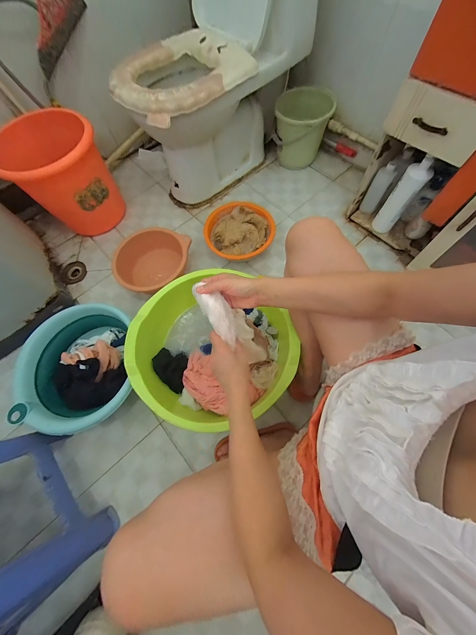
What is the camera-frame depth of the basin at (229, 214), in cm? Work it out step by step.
Edges: (203, 231), (275, 231)
Physical size parallel to the image plane: about 28.7 cm
Apparent size = 275 - 203 = 72 px
Focal length: about 220 px
Distance from the camera = focal length * physical size / apparent size = 220 * 28.7 / 72 = 87.7 cm
